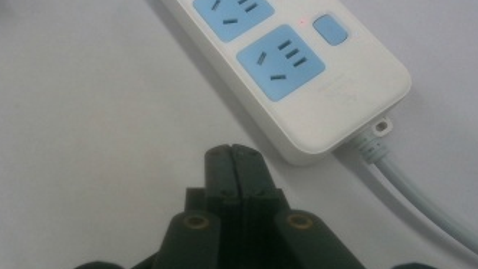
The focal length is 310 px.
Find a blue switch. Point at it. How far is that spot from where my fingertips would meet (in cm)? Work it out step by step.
Where the fingertips would meet: pixel (227, 167), depth ≈ 11.2 cm
Blue switch: pixel (328, 28), depth ≈ 16.4 cm
Forward = object depth - fingertip depth = 16.4 - 11.2 = 5.2 cm
Right of the fingertips ≈ 5.8 cm
Down from the fingertips ≈ -7.0 cm
Total distance = √(forward² + right² + down²) = √(5.2² + 5.8² + (-7.0)²) = 10.5 cm
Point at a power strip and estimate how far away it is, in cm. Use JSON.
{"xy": [316, 79], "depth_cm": 15.7}
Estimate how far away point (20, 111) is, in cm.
19.8
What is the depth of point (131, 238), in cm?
17.3
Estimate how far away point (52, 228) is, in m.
0.177
